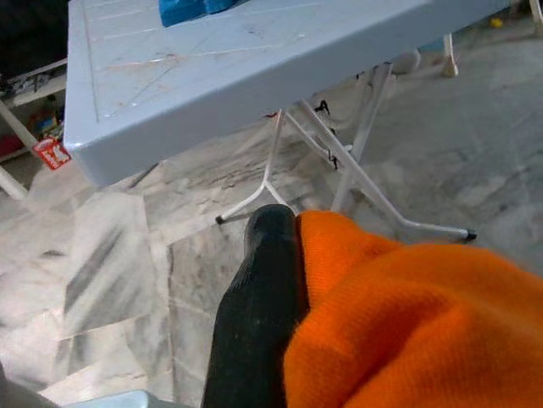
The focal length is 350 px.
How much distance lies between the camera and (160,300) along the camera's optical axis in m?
1.024

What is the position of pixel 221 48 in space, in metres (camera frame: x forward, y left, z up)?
(0.339, 0.051, 0.153)

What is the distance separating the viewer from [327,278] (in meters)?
0.066

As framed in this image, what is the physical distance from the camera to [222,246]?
3.619 ft

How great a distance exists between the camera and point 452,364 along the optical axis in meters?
0.060

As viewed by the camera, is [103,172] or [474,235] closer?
[103,172]

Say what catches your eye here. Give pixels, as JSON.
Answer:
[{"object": "orange cloth", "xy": [407, 323]}]

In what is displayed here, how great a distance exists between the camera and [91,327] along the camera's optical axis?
1.020 metres

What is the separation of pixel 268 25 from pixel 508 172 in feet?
3.337

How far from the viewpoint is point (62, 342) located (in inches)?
39.79

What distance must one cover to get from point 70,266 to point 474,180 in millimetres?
1388

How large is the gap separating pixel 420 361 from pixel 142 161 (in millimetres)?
260

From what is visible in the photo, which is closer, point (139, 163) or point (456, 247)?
point (456, 247)

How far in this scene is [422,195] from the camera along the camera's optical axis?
3.524 feet

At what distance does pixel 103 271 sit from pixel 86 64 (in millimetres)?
920

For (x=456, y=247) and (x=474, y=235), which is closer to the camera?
(x=456, y=247)

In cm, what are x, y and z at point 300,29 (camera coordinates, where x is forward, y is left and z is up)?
(32.9, -2.6, 16.7)

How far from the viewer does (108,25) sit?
1.778 ft
